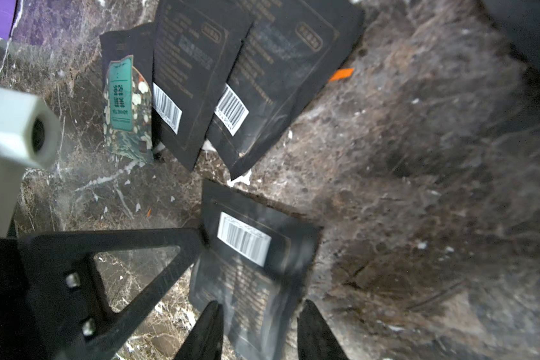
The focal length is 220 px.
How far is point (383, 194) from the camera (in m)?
0.090
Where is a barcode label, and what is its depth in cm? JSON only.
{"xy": [240, 236], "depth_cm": 12.9}
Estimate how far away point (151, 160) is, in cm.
16.3
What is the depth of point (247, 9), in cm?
11.1
